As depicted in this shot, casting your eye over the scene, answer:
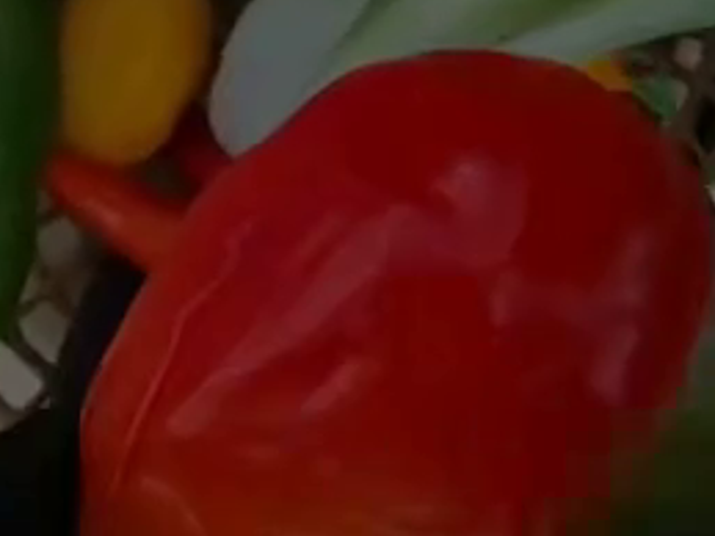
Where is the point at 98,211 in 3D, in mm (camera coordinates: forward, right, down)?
(286, -85, -18)

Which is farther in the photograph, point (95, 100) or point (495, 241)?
point (95, 100)

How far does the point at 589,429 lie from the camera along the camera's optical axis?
89 mm

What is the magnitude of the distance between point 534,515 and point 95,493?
0.044 m

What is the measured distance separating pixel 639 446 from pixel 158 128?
0.753ft

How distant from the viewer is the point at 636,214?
0.089 metres

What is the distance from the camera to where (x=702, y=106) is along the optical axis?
0.339 meters

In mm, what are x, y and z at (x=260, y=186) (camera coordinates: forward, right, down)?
(91, -10, -8)

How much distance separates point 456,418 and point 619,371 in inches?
0.65

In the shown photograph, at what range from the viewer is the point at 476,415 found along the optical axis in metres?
0.088

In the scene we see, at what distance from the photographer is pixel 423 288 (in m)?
0.087

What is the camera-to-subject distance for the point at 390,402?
87mm

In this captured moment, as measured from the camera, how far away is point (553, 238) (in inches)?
3.44

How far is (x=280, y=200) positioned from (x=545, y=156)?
2.6cm

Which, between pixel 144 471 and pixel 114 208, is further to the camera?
pixel 114 208

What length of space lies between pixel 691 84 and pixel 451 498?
28.5 cm

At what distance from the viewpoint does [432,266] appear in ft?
0.285

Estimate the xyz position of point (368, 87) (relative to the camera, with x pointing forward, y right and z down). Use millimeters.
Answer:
(93, 1, -19)

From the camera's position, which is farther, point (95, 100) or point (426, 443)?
point (95, 100)

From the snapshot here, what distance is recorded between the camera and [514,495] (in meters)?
0.088
